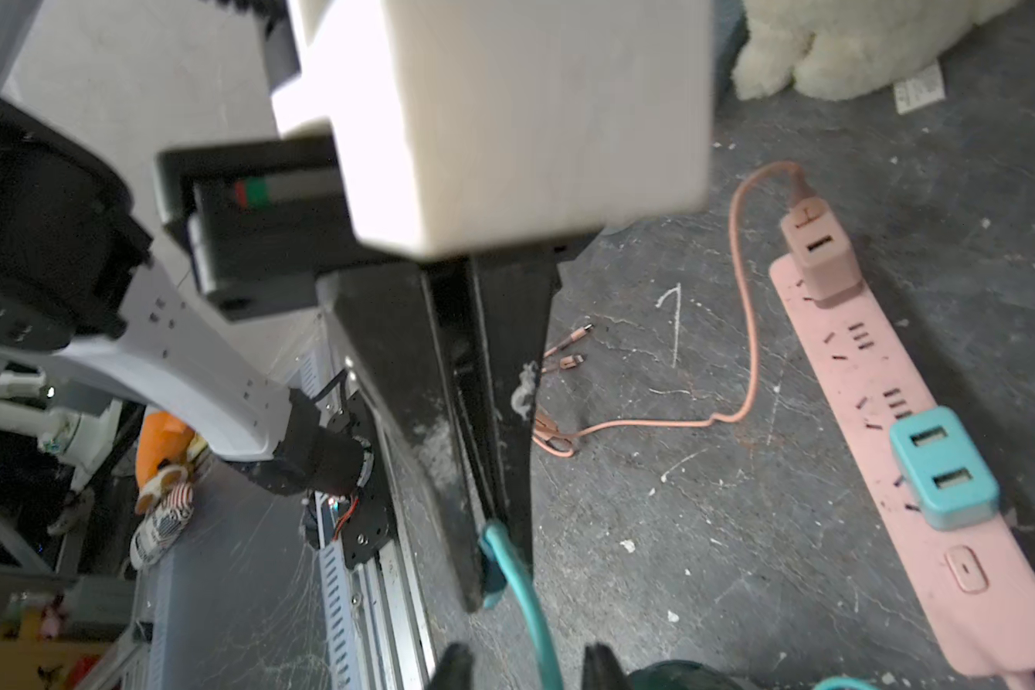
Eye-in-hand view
(1) The pink plug cube at (818, 250) length?
Solution: 5.6 cm
(2) ok so the teal plug cube at (942, 469) and the pink plug cube at (818, 250), which one is further away from the camera in this shot
Solution: the pink plug cube
(3) dist the teal plug cube at (942, 469) to the pink plug cube at (818, 250)?
Solution: 12.3 cm
